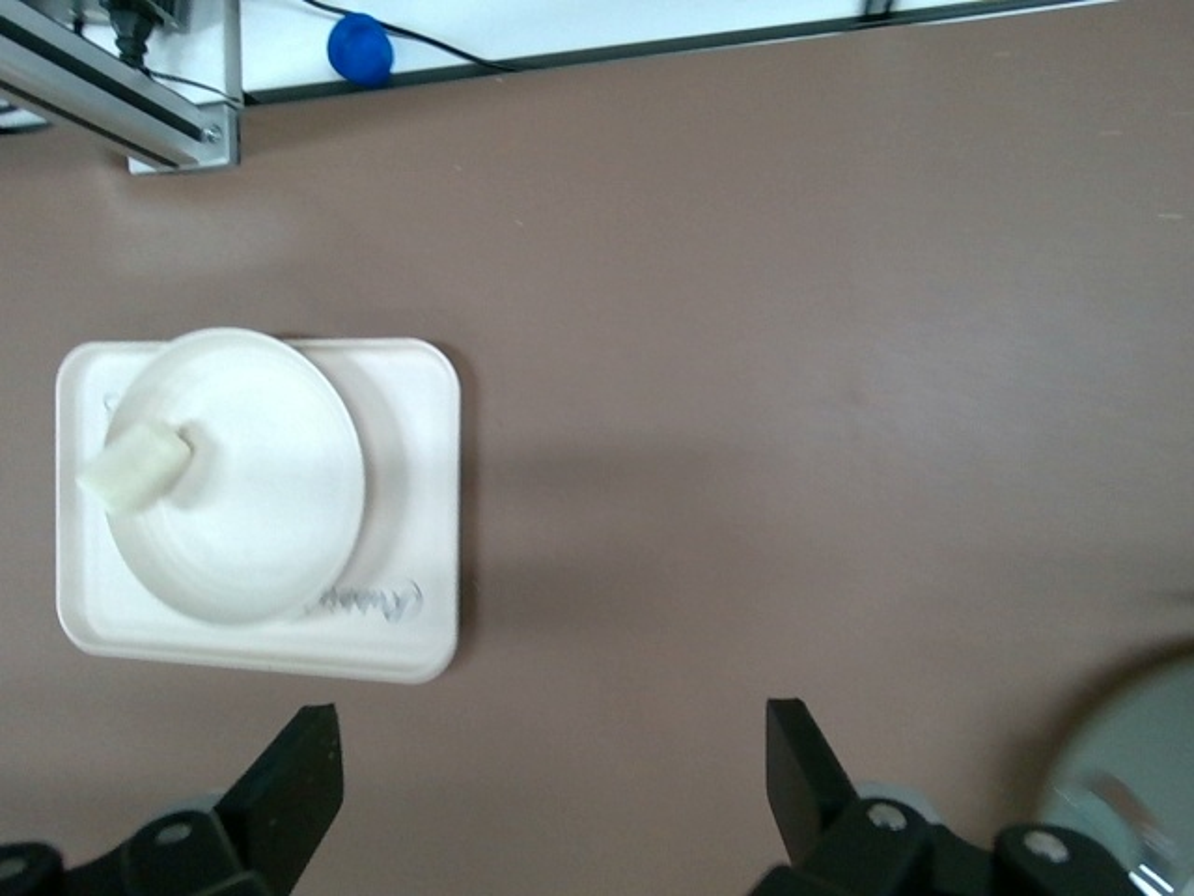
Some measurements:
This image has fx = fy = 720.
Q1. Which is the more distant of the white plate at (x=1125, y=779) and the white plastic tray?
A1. It's the white plastic tray.

